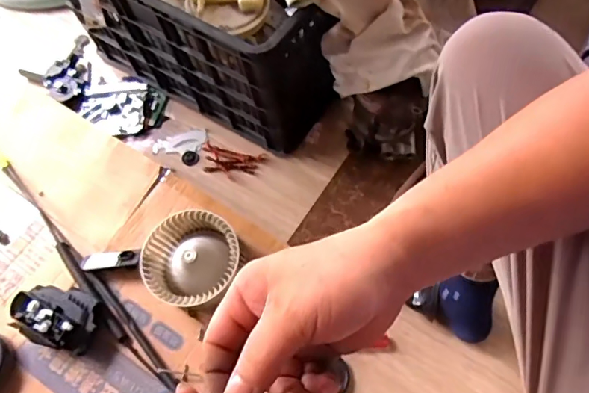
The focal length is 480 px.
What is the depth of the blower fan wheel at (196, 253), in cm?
74.4
